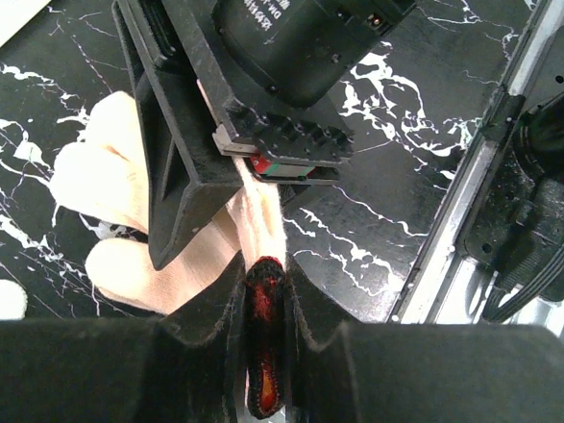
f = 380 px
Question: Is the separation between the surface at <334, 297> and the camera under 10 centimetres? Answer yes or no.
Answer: No.

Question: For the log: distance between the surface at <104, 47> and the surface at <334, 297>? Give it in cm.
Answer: ~23.6 centimetres.

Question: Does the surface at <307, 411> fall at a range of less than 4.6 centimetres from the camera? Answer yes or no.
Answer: No.

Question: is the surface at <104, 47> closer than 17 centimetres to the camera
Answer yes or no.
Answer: No.

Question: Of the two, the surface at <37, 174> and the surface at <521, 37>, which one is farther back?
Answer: The surface at <521, 37>.

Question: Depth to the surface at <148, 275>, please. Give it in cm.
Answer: ~20.2 centimetres.

